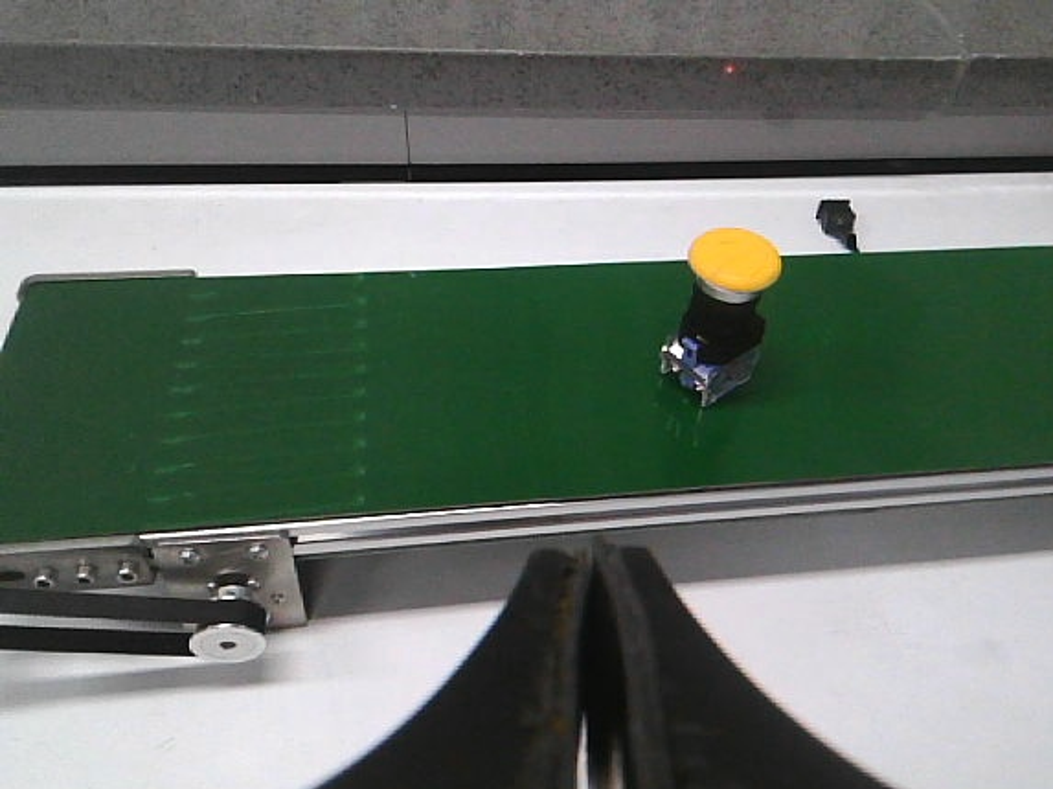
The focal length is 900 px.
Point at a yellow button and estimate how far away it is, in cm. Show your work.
Location: (732, 258)
Endpoints: (688, 260), (781, 260)
Apparent span = 781 − 688 = 93 px
Real span ≈ 3.7 cm
Distance from the camera = focal length × real span ÷ apparent span = 900 × 3.7 ÷ 93 = 35.8 cm
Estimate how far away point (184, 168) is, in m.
0.600
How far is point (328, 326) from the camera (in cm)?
42.0
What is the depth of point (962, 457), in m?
0.394
